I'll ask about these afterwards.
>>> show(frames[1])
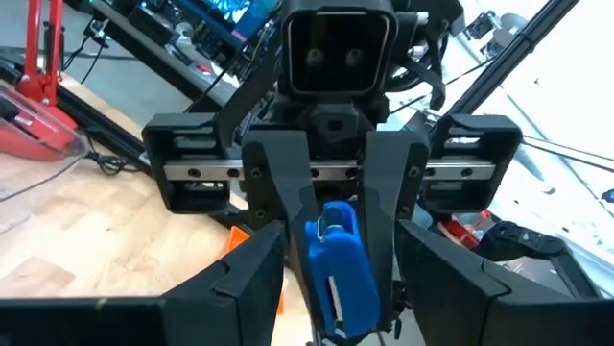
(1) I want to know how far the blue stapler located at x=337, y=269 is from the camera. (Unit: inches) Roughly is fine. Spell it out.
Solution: Three inches.
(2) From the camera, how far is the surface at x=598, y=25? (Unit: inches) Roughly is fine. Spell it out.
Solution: One hundred eight inches.
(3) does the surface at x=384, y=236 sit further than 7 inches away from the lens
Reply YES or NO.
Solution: NO.
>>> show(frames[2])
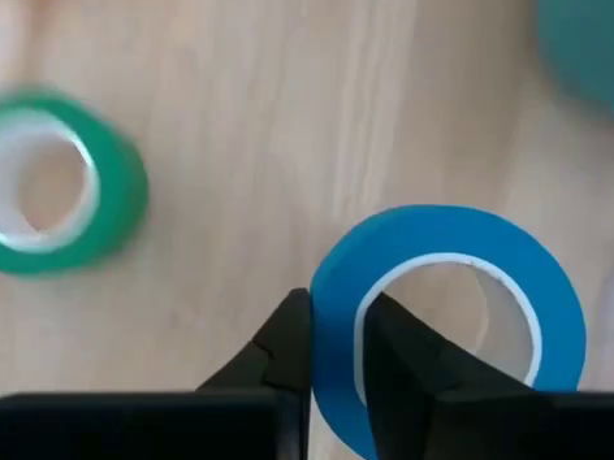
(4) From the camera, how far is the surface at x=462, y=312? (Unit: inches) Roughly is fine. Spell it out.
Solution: Six inches.
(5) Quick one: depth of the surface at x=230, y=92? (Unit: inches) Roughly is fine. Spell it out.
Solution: Six inches.
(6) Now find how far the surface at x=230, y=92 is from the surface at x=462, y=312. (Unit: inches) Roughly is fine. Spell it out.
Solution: Five inches.
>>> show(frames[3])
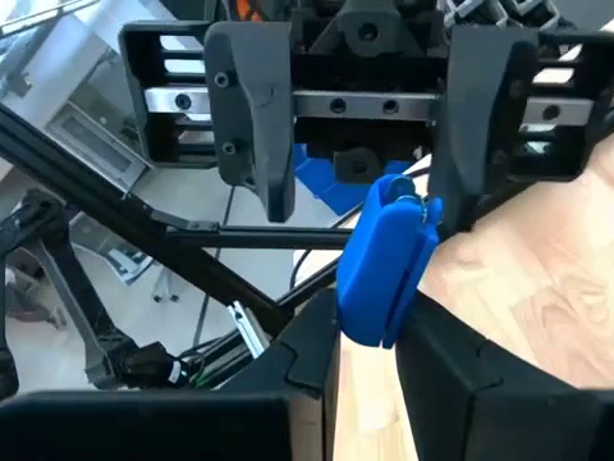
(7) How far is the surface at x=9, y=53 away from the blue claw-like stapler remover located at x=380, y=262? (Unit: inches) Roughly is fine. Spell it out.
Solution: Two hundred four inches.
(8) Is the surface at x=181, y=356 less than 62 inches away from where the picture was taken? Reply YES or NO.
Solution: YES.
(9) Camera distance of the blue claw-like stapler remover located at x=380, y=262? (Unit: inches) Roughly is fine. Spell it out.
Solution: Three inches.
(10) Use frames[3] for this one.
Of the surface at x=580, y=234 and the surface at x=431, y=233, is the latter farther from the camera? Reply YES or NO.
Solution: NO.
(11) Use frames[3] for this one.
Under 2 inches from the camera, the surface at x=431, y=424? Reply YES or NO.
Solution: NO.
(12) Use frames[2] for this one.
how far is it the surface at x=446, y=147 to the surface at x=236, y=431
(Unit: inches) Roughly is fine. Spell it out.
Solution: Six inches.
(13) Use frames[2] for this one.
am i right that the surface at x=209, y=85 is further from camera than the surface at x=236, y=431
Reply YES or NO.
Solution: YES.
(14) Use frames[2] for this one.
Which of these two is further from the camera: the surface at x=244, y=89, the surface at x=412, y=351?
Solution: The surface at x=244, y=89.
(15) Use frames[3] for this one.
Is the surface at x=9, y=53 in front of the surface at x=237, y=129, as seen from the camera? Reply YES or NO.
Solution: NO.
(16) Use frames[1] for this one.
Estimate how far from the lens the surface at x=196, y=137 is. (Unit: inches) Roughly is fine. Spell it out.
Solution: Six inches.
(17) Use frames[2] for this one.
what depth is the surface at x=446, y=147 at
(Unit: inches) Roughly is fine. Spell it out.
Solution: Seven inches.
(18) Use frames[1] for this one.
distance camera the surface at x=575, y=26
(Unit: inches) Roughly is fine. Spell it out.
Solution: One hundred thirteen inches.
